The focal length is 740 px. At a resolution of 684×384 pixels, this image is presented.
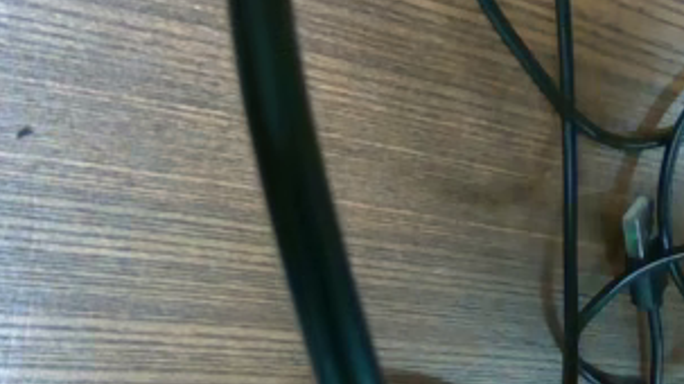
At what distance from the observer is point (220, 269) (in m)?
0.175

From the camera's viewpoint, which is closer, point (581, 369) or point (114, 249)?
point (114, 249)

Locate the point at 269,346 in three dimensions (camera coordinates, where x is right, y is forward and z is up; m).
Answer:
(-0.017, 0.182, -0.038)

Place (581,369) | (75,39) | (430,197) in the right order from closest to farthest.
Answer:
(75,39)
(430,197)
(581,369)

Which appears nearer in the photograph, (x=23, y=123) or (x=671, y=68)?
(x=23, y=123)

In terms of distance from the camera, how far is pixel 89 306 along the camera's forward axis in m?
0.172

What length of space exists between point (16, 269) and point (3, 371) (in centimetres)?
2.4

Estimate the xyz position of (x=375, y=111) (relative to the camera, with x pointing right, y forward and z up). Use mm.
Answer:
(8, 171, 18)

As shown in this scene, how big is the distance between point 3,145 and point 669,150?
153 mm

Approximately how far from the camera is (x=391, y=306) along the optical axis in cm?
18.6

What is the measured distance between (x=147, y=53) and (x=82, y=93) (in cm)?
1.5

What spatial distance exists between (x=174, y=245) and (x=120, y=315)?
0.065 feet

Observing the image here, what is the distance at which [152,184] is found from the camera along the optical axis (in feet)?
0.549

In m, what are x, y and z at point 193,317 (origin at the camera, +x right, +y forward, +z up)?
(-0.033, 0.177, -0.029)

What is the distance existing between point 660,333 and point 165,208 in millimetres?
139

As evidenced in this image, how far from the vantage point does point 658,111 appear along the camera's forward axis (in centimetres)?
18.4

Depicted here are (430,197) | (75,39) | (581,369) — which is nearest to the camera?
(75,39)

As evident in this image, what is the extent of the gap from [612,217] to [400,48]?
75 mm

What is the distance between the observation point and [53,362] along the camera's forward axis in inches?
6.86

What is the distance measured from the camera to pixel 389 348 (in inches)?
7.43

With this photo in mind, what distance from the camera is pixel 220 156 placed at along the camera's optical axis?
0.168 m

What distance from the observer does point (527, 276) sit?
0.624 ft
